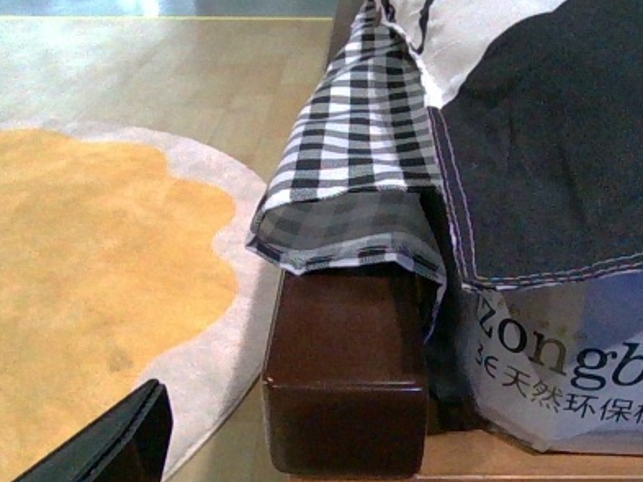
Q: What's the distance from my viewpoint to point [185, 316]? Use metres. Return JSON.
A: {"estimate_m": 0.922}
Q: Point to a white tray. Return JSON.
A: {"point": null}
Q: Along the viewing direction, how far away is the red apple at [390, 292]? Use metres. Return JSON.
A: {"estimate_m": null}
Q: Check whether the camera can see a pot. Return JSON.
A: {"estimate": false}
